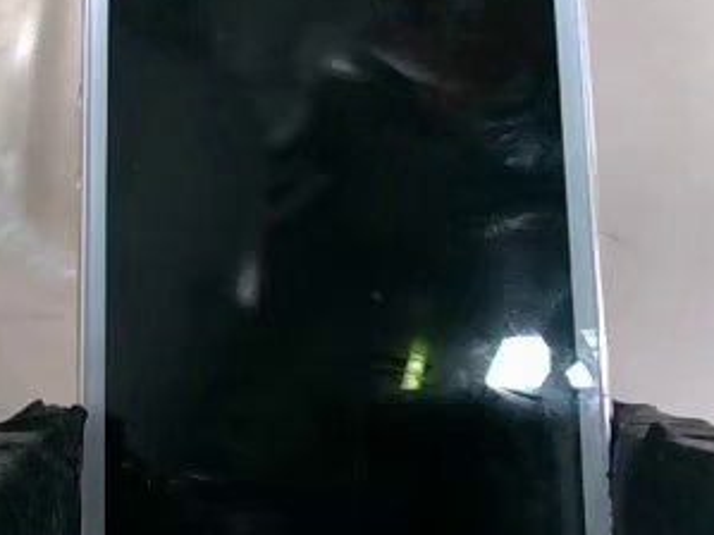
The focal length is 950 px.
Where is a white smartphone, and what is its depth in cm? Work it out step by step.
Position in the image: (337, 366)
Opposite edges: (82, 371), (605, 371)
Span in pixels = 605 - 82 = 523 px
Actual span ≈ 5.3 cm
Distance = focal length · actual span / span in pixels = 950 · 5.3 / 523 = 9.6 cm
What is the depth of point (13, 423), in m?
0.097
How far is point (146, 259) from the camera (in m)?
0.102
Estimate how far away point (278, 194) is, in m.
0.100
